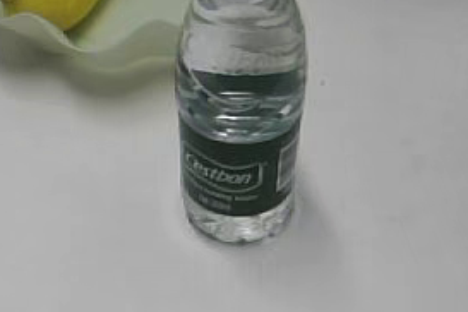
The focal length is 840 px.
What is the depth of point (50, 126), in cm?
49.1
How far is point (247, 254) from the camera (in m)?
0.428
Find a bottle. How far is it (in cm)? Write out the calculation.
Position in the image: (242, 38)
Opposite edges: (175, 71), (306, 71)
Size in the image = 306 - 175 = 131 px
Actual size ≈ 5.6 cm
Depth = focal length × actual size / size in the image = 840 × 5.6 / 131 = 35.9 cm
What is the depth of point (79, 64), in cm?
51.3
